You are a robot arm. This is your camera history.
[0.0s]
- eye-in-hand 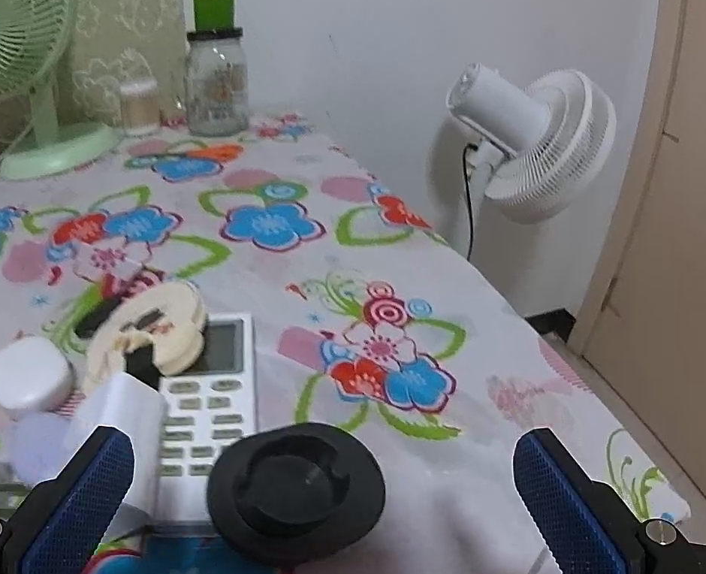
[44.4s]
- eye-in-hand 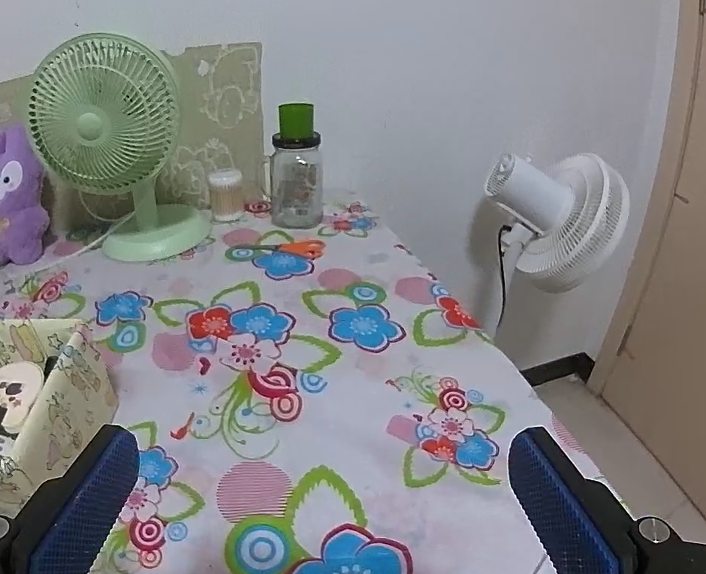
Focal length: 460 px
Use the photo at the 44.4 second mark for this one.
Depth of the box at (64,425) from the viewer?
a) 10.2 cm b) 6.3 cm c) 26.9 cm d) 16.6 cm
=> c) 26.9 cm
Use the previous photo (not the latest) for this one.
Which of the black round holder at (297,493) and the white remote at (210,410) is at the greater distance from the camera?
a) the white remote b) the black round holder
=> a) the white remote
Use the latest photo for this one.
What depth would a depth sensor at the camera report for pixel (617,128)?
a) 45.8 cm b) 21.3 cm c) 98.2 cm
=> c) 98.2 cm
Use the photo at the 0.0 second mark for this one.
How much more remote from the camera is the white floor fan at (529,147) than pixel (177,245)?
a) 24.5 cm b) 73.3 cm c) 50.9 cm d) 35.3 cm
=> d) 35.3 cm
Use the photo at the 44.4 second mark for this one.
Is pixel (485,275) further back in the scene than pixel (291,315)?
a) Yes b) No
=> a) Yes
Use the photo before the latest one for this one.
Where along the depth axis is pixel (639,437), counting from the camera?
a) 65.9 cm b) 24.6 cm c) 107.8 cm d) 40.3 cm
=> c) 107.8 cm
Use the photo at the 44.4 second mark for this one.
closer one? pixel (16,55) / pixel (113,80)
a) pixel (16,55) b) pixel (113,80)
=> b) pixel (113,80)
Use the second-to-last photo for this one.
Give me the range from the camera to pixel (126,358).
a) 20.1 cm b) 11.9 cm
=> a) 20.1 cm
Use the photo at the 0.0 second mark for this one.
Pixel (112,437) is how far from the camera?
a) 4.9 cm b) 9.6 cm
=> b) 9.6 cm
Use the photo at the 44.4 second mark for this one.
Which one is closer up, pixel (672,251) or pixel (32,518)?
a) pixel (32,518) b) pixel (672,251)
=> a) pixel (32,518)
